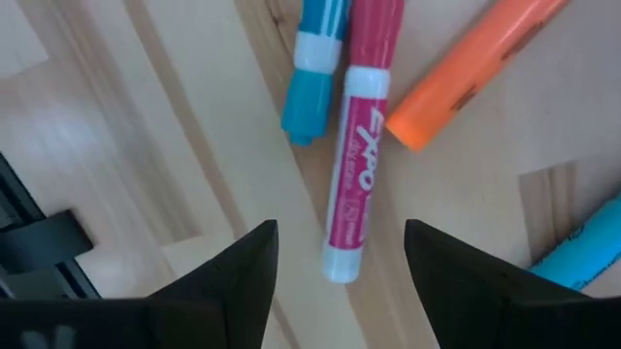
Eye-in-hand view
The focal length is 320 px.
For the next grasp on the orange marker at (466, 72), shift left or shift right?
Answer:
Right.
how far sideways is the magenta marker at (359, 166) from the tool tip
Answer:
Right: 0.8 cm.
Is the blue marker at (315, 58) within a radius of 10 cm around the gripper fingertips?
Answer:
Yes.
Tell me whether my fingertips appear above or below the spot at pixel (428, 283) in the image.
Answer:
Above.
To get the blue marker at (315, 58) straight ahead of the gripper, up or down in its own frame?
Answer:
Up.
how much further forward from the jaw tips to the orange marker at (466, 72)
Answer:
Roughly 1.7 cm.
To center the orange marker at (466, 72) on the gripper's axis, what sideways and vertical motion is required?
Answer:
Right: 4.2 cm, then up: 5.1 cm.
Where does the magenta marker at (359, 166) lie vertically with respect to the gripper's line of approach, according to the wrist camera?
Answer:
Up: 1.7 cm.
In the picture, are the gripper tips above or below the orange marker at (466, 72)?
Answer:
Below.
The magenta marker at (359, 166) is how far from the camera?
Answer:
Roughly 12.0 cm.
